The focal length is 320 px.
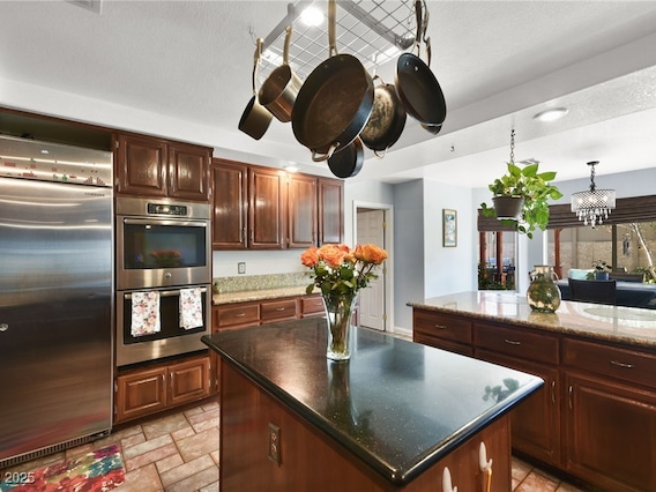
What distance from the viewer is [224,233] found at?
335cm

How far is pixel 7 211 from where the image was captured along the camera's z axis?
7.07 feet

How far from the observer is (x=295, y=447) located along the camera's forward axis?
43.2 inches

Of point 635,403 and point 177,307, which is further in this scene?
point 177,307

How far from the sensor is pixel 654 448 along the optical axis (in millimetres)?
1559

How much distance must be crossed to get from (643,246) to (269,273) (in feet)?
19.6

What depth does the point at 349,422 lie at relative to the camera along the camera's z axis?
35.3 inches

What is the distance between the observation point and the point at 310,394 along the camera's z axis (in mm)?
1068

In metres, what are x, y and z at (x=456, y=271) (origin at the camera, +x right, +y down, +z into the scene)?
(2.23, 0.45, 5.52)

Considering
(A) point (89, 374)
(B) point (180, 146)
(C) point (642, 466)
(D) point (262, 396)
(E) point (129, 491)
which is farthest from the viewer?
(B) point (180, 146)

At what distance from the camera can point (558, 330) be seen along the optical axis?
73.2 inches

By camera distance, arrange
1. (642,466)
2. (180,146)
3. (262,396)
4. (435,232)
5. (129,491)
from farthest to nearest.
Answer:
1. (435,232)
2. (180,146)
3. (129,491)
4. (642,466)
5. (262,396)

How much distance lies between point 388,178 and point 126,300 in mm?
3738

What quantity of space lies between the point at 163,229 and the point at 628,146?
4910 millimetres

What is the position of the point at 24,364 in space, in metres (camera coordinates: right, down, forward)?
(-1.99, 0.78, 2.21)

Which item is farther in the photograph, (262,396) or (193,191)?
(193,191)

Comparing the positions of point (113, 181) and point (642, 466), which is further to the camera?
point (113, 181)

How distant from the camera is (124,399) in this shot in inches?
102

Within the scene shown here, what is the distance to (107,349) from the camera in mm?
2511

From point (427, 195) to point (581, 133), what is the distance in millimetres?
2174

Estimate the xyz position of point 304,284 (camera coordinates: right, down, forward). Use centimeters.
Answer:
(-30, 50, 423)

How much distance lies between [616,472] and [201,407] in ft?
9.89

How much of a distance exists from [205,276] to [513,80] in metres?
2.86
